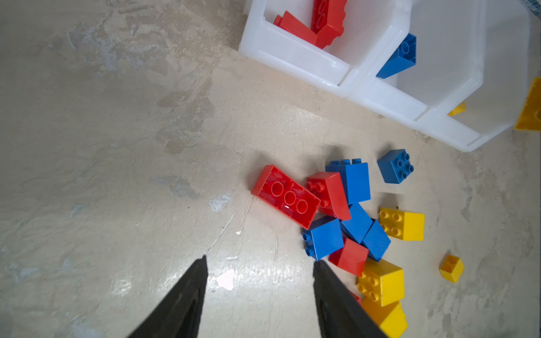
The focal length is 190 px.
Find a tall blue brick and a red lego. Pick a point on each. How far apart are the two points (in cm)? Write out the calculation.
Tall blue brick: pixel (352, 169), depth: about 20.0 cm
Red lego: pixel (277, 189), depth: about 18.3 cm
Difference in the image plane: about 8.3 cm
Depth difference = 20.0 - 18.3 = 1.7 cm
Straight-line distance = sqrt(difference in the image plane^2 + depth difference^2) = sqrt(8.3^2 + 1.7^2) = 8.5 cm
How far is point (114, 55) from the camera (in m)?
0.15
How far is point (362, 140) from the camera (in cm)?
24.7
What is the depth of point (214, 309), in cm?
17.5
